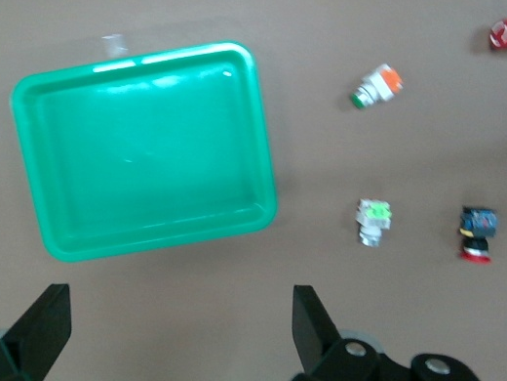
how far from the green tray near (140,147) are the gripper tips right now
Use millimeters. -> 391 mm.
What's the forward offset of the green-faced button near (373,219) from the fingertips along the tool axis in millimeters? -> 367 mm.
The green-faced button near (373,219) sits on which side of the fingers, left or right? -> Right.
